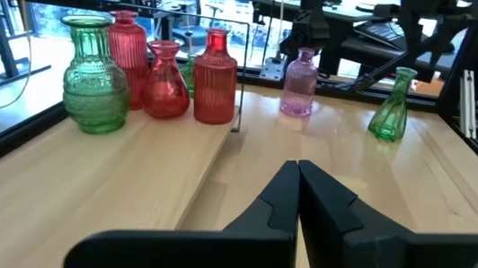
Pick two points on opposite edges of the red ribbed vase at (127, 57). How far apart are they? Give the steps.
Actual size ≈ 13.4 cm
Endpoints: (125, 11), (131, 108)
Size in the image = √((131 - 125)² + (108 - 11)²) = 97 px
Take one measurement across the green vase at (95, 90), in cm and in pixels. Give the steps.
Actual size ≈ 13.8 cm
Endpoints: (94, 16), (96, 134)
Size in the image = √((96 - 94)² + (134 - 16)²) = 118 px
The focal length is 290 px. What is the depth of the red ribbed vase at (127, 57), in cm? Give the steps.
Distance = focal length · actual size / size in the image = 290 · 13.4 / 97 = 40.1 cm
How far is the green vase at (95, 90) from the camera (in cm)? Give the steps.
Distance = focal length · actual size / size in the image = 290 · 13.8 / 118 = 33.9 cm
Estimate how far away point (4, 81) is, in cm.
225.8
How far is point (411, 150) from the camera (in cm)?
51.3
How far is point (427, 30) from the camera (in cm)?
50.6
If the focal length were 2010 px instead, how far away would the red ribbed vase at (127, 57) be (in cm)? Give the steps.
Distance = focal length · actual size / size in the image = 2010 · 13.4 / 97 = 277.7 cm
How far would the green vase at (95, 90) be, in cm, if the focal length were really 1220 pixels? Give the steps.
Distance = focal length · actual size / size in the image = 1220 · 13.8 / 118 = 142.7 cm
